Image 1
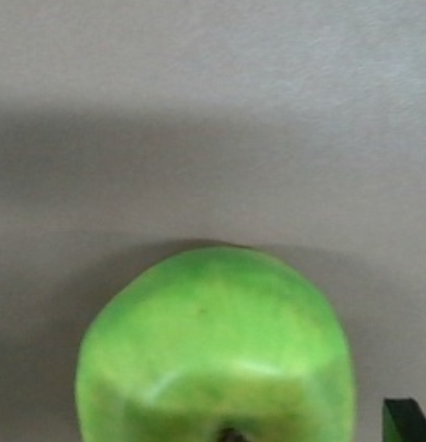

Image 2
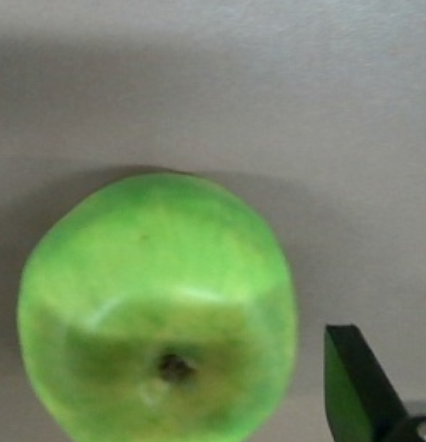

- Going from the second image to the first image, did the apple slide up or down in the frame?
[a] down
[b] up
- [a]
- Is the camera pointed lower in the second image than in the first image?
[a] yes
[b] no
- [a]
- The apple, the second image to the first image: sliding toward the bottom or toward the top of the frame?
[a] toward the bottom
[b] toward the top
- [a]
